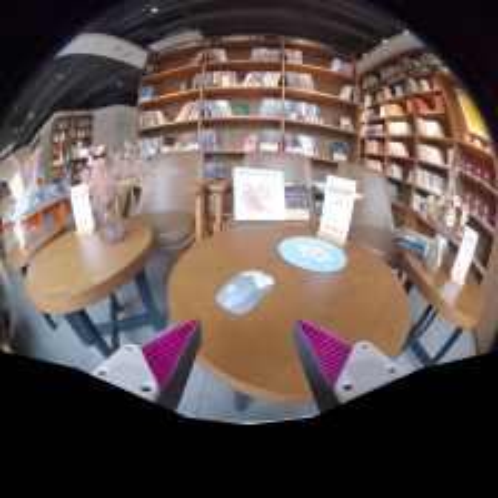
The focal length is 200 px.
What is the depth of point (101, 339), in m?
0.447
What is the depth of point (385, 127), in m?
2.240
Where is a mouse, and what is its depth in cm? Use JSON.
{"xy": [243, 292], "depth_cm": 33.6}
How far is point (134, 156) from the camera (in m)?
0.454
